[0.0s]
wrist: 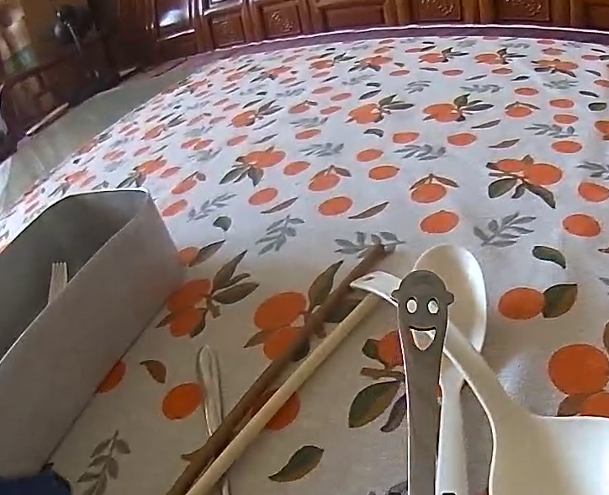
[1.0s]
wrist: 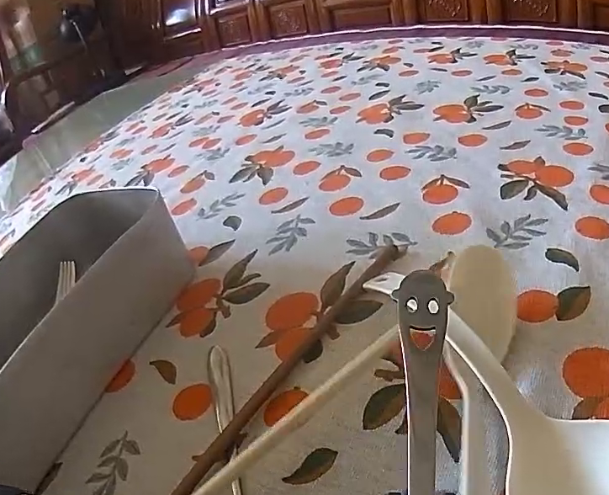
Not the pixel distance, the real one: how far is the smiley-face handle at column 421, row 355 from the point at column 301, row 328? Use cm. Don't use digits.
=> Twelve centimetres.
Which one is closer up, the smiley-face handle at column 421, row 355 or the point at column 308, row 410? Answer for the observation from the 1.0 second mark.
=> The smiley-face handle at column 421, row 355.
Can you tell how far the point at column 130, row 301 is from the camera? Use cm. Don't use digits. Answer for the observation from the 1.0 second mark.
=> Twenty-six centimetres.
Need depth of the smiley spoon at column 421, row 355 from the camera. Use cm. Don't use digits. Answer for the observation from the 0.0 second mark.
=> Thirteen centimetres.
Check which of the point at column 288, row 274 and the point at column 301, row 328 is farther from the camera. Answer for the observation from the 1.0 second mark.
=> The point at column 288, row 274.
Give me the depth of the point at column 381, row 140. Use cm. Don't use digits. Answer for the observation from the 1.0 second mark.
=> Thirty-nine centimetres.
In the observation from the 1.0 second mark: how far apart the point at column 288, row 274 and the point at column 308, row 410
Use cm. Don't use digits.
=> Ten centimetres.
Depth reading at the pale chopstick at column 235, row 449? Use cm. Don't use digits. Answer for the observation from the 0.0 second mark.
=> Nineteen centimetres.
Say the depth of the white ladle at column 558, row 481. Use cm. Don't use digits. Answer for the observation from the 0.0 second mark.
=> Thirteen centimetres.
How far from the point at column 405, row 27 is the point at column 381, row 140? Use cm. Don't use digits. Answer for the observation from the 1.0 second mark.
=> Ninety-eight centimetres.
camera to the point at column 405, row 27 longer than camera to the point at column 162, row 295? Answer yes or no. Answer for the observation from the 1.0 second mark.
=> Yes.
